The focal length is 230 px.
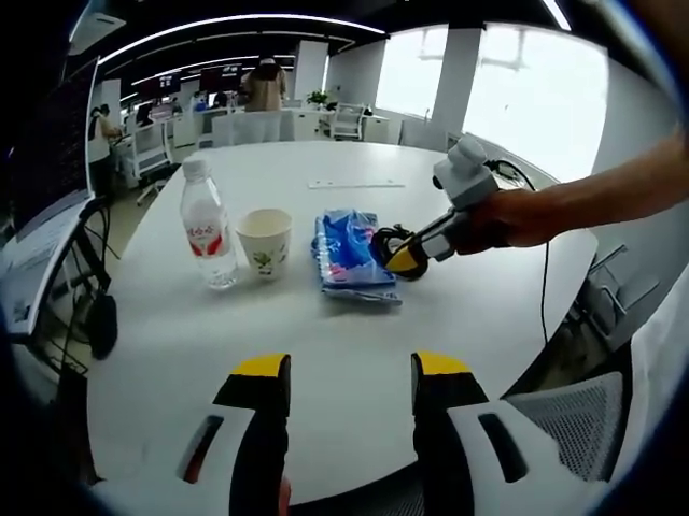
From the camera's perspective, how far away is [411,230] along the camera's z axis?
453 mm

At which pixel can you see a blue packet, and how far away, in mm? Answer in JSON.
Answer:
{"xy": [350, 253], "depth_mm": 311}

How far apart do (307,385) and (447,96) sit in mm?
3496

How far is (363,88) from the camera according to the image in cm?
383.8

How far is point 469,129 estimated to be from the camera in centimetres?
234.6

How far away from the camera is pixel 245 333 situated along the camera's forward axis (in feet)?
0.755

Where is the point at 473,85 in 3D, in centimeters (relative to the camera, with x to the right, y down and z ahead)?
(157.9, -221.1, 198.0)

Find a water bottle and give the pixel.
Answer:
[205,226]

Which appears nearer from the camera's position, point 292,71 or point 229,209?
point 229,209

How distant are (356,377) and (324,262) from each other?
0.154 m

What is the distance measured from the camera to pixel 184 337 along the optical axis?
20.5 cm

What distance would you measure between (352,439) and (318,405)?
0.047m

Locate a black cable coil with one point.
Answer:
(385, 246)

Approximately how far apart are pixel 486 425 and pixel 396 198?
0.568m

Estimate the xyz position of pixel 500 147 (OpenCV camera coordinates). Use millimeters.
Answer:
(1762, -1286, 2028)

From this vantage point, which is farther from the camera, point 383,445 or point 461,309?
point 461,309

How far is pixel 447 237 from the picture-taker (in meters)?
0.250

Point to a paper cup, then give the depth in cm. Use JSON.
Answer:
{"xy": [265, 242], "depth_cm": 24.9}

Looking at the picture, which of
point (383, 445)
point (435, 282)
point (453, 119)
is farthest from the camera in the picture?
point (453, 119)

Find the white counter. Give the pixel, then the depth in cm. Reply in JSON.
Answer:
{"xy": [323, 344], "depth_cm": 23.8}

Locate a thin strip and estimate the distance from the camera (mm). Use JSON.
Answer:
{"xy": [355, 183], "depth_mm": 614}

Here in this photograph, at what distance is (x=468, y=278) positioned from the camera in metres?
0.359

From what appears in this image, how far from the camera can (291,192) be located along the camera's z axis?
0.520 metres
